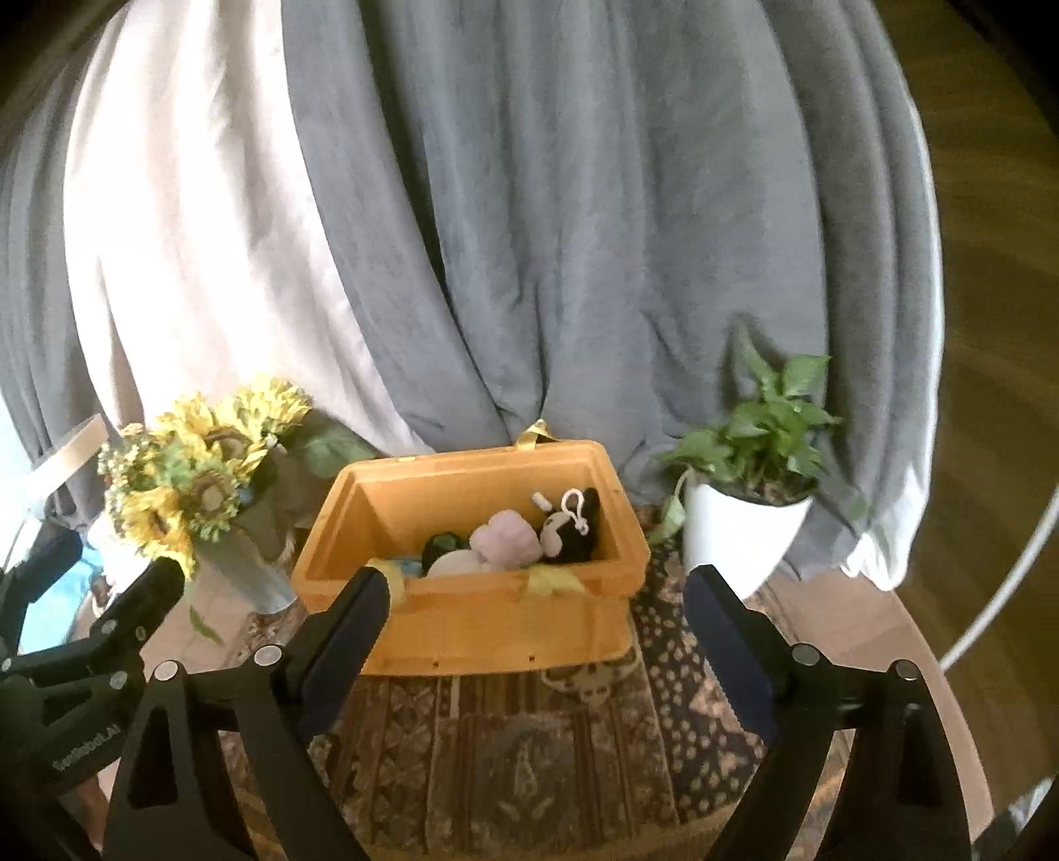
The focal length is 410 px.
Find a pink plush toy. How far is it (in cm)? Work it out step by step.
Position in the image: (505, 542)
Edge pixels: (487, 560), (530, 525)
Span in pixels = √((530 - 487)² + (560 - 525)²) = 55 px
Real span ≈ 5.2 cm
Depth = focal length × real span / span in pixels = 410 × 5.2 / 55 = 38.8 cm
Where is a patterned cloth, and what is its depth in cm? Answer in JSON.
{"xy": [630, 758], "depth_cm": 27.4}
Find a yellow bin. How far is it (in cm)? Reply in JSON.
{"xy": [464, 623], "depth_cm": 32.4}
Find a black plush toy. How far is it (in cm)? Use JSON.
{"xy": [568, 533], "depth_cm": 38.9}
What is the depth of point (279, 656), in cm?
6.5
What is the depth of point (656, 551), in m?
0.493
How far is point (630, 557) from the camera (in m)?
0.300
